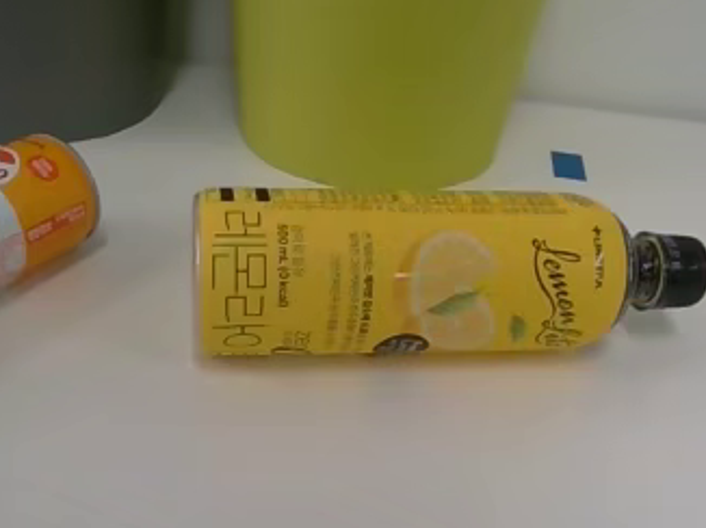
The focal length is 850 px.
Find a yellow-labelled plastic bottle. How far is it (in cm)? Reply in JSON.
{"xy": [258, 273], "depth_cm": 29.8}
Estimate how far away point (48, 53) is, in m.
0.46
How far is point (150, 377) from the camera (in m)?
0.33
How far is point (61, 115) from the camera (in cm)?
48.2
